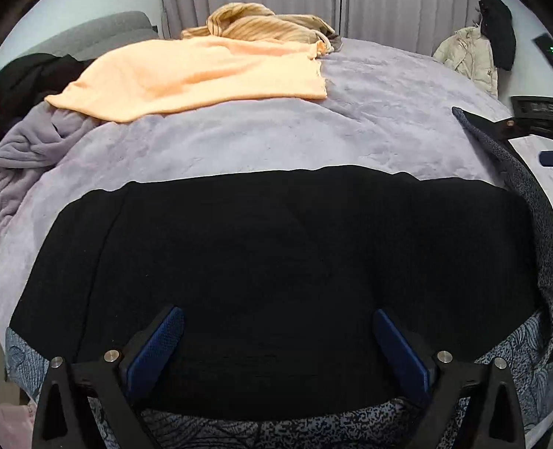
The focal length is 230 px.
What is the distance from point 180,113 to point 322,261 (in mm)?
318

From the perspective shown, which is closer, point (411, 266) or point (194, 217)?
point (411, 266)

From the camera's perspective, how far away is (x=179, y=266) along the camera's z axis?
0.374 ft

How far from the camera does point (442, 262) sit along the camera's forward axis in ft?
0.35

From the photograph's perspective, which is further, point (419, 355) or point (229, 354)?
point (229, 354)

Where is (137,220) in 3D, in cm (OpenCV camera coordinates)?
(-9.3, -0.4, 13.2)

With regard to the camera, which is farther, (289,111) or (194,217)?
(289,111)

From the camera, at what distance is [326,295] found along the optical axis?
10.6cm

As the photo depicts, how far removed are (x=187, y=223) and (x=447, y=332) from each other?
160 mm

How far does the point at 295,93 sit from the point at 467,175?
25.1 cm

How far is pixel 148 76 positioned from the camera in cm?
34.2

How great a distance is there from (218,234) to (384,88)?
15.97 inches

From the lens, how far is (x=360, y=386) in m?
0.08

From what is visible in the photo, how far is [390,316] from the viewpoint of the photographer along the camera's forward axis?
87mm

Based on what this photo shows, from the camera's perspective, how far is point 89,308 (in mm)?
97

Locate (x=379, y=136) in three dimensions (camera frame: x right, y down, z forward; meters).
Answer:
(0.116, -0.102, 0.228)

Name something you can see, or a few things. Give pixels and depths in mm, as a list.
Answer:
- black pants (276, 267): 114 mm
- bed (238, 137): 236 mm
- peach cloth (202, 78): 377 mm

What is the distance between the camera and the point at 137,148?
9.68 inches
